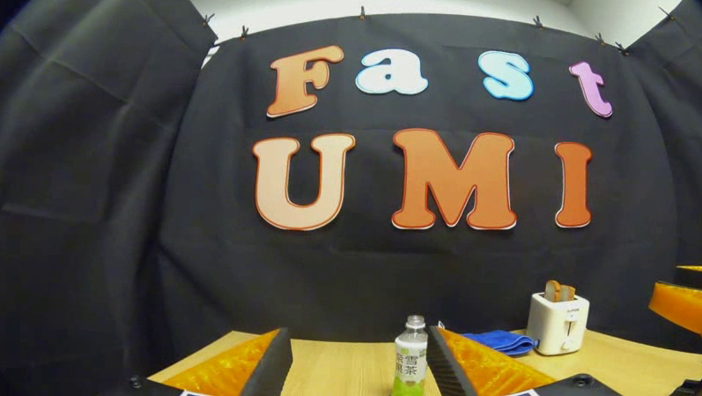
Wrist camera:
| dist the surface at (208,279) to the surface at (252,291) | 6 inches. |
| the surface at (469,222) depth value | 27 inches. |
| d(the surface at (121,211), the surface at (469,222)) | 38 inches. |
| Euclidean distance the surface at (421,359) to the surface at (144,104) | 42 inches. |
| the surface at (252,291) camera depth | 29 inches. |
